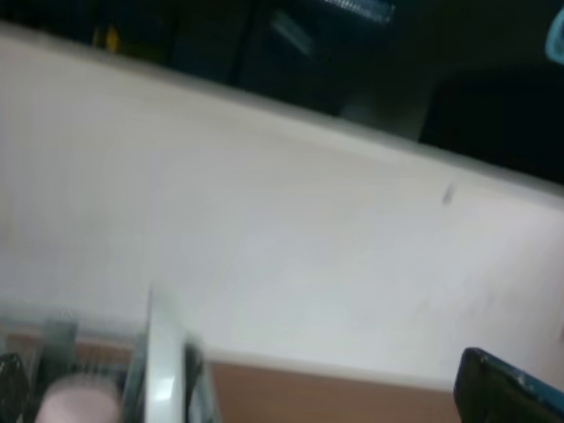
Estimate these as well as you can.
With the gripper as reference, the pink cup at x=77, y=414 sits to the left.
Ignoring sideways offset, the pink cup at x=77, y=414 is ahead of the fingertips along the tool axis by 14.5 cm.
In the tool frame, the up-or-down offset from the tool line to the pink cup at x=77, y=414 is 18.8 cm down.
